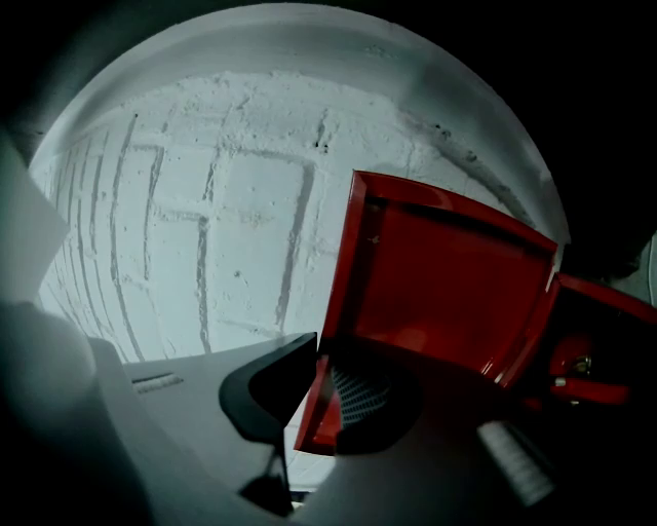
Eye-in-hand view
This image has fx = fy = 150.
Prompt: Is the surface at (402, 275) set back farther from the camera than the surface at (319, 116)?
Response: yes

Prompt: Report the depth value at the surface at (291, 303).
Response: Roughly 3.8 inches from the viewpoint.

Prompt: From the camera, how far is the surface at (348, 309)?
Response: 4.1 inches.

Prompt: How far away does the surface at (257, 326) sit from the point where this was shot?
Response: 4.0 inches from the camera.

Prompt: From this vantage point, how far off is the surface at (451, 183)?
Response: 3.2 inches.

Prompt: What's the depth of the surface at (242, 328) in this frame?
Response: It's roughly 4.0 inches from the lens.

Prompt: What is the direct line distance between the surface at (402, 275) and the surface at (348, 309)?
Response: Just about 1.7 inches.

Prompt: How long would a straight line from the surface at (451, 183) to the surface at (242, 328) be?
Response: It's about 7.0 inches.

